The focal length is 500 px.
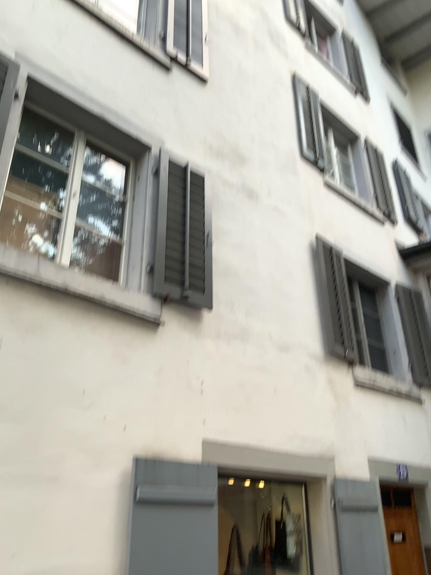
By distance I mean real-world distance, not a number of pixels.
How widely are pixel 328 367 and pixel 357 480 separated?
1.05m

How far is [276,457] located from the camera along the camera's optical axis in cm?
408

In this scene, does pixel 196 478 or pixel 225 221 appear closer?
pixel 196 478

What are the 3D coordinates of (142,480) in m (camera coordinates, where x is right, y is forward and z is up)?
(-0.44, 3.06, -1.17)

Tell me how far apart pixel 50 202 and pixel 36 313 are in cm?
111

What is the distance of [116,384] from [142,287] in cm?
78

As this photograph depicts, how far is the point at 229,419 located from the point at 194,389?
0.39m

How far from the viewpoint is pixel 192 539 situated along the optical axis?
318cm

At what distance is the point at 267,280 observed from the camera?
483 cm

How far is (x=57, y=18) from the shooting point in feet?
13.1

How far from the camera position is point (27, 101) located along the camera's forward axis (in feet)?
12.1

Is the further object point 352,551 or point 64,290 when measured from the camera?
point 352,551

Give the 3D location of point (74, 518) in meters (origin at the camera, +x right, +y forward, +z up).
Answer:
(-0.77, 2.77, -1.27)

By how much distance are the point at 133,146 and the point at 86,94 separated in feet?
1.81

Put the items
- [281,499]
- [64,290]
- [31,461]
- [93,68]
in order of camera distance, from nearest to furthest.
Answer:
[31,461] < [64,290] < [93,68] < [281,499]

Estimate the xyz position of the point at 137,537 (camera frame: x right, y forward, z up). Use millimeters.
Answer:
(-447, 2912, -1439)

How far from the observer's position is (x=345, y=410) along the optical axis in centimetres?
487

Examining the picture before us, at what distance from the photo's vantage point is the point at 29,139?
13.4 ft

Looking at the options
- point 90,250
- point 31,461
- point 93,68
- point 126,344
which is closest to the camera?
point 31,461

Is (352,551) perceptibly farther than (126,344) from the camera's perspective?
Yes

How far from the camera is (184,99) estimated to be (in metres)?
4.89

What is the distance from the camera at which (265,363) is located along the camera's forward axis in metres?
4.36

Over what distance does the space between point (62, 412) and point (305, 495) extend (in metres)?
2.53
